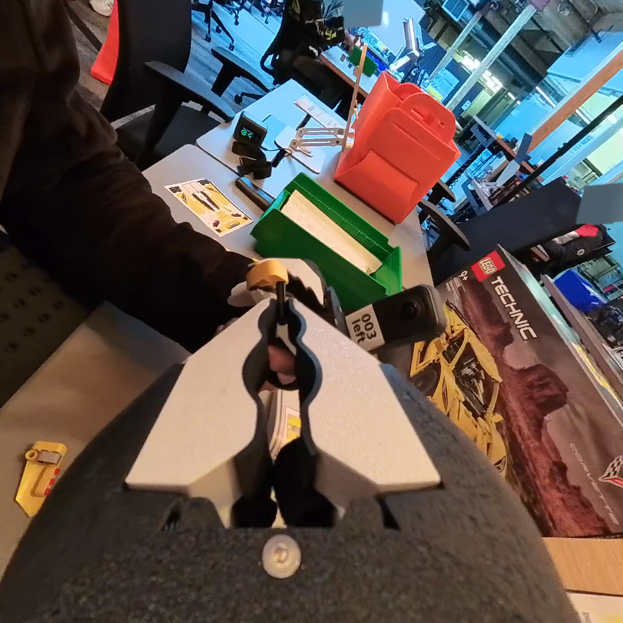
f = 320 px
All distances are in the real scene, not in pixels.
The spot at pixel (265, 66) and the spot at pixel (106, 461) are 148 inches apart.
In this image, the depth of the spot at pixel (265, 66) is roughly 120 inches.
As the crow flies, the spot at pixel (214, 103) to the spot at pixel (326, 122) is 30 inches.
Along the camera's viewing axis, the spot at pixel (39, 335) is 11 inches out.
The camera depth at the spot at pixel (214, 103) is 34 inches.
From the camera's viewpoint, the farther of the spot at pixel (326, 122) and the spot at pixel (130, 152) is the spot at pixel (326, 122).
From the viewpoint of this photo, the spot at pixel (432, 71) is 201 inches away.
